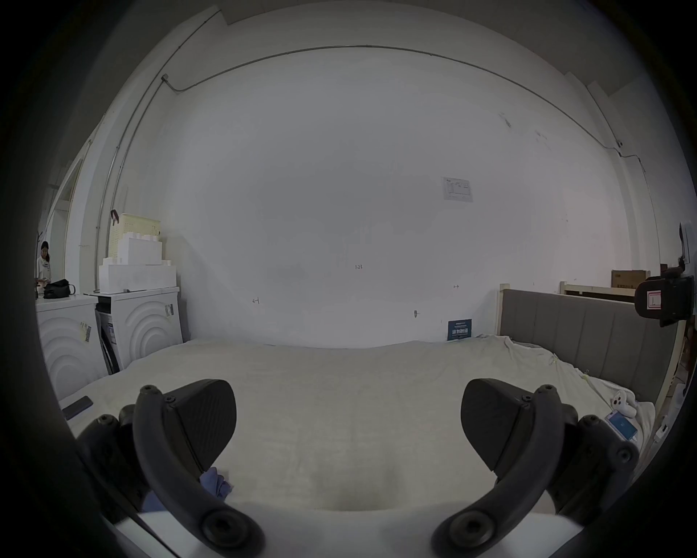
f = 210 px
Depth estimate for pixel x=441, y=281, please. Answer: 1189 mm.
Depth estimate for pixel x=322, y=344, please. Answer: 1205 mm.
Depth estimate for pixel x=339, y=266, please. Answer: 1197 mm.
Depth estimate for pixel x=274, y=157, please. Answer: 1180 mm.
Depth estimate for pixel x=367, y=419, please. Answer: 502 mm.
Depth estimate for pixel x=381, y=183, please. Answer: 1176 mm.
